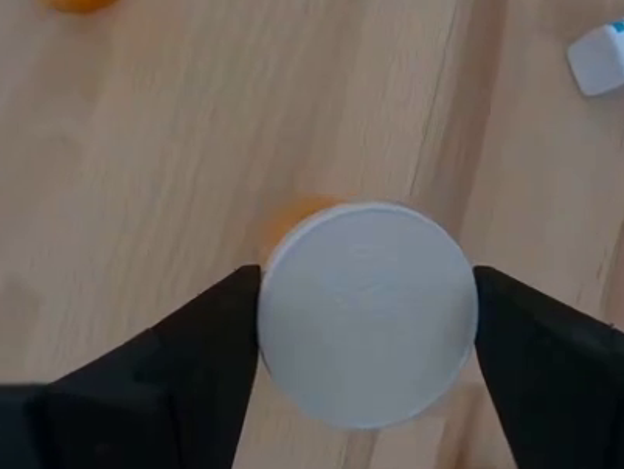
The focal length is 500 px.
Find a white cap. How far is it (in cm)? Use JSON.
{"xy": [370, 295], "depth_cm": 9.5}
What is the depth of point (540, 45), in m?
0.345
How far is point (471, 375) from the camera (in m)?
0.331
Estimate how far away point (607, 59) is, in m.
0.309
